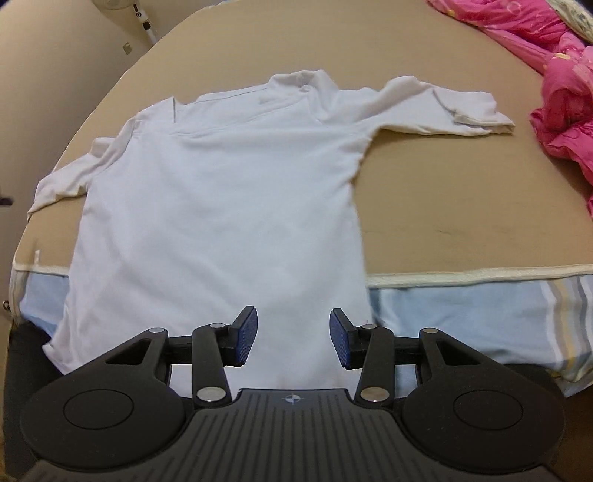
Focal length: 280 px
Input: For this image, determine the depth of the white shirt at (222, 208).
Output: 0.335 m or so.
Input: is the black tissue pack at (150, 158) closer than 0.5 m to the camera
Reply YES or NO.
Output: No black tissue pack in view, so I can't say.
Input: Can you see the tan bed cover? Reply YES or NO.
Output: YES
